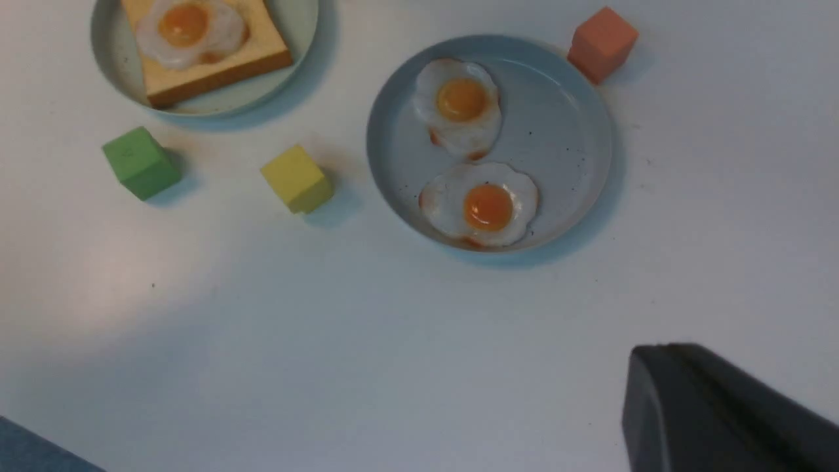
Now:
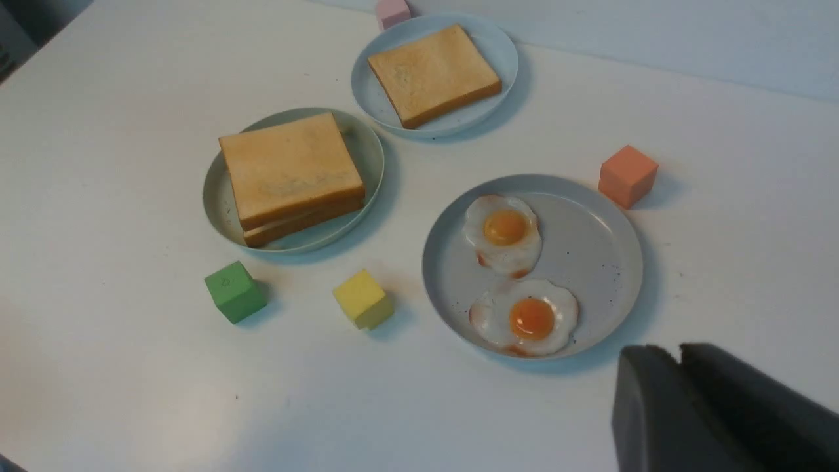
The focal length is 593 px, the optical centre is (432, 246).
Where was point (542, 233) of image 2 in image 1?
[503, 109]
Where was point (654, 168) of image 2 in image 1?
[634, 36]
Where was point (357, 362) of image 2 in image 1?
[291, 250]
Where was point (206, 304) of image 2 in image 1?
[106, 176]
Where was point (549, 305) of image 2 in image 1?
[508, 193]
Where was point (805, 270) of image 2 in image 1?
[775, 162]
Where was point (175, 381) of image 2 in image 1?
[76, 266]
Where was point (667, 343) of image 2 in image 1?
[628, 237]
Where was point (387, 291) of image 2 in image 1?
[324, 170]
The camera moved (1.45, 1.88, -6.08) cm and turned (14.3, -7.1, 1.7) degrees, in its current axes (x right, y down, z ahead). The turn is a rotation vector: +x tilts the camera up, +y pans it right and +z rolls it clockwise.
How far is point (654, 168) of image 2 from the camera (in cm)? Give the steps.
Match in image 1: (634, 36)
Lens distortion: small
With the camera's turn undone = (634, 36) rotated by (-14.3, 7.1, -1.7) degrees = (702, 179)
Shift in x = 702 - 654 = 48 px
Pixels from centre = 702 - 432 = 270 px
Depth = (focal length × move right - pixels from centre × move ahead) / shift = (593 × 1.45 - 270 × (-6.08)) / 48 = (859.85 - (-1641.6)) / 48 = 2501.45 / 48 = 52.1 cm
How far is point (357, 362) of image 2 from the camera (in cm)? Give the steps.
Match in image 1: (291, 250)
Lens distortion: small
With the camera's turn undone = (291, 250) rotated by (-14.3, 7.1, -1.7) degrees = (366, 403)
Shift in y = 403 - 362 = 41 px
Pixels from centre = 403 - 246 = 157 px
Depth = (focal length × move down - pixels from centre × move ahead) / shift = (593 × 1.88 - 157 × (-6.08)) / 41 = (1114.84 - (-954.56)) / 41 = 2069.4 / 41 = 50.5 cm
